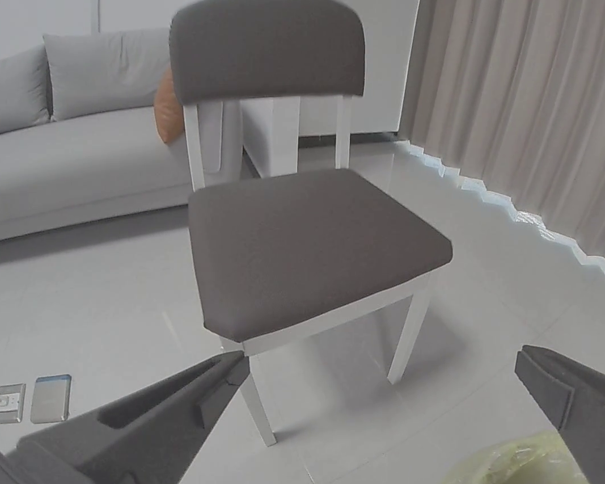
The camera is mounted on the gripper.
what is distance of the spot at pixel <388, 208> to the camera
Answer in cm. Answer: 51.8 cm
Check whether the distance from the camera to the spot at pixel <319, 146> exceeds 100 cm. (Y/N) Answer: Y
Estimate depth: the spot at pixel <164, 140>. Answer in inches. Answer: 36.7 in
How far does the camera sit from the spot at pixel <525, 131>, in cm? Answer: 119.8 cm
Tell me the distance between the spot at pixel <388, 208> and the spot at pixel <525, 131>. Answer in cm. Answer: 133.0 cm
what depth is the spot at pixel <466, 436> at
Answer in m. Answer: 0.553 m
